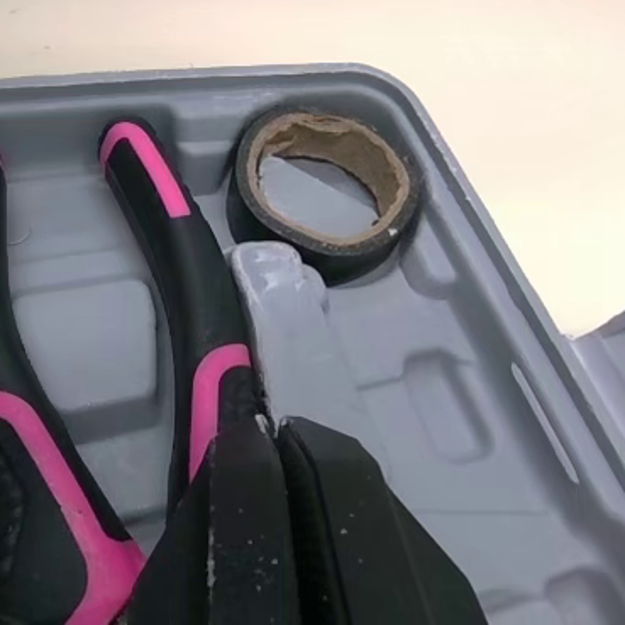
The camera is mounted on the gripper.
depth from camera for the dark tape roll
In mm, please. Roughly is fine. About 151 mm.
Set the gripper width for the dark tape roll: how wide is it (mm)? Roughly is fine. Close to 39 mm.
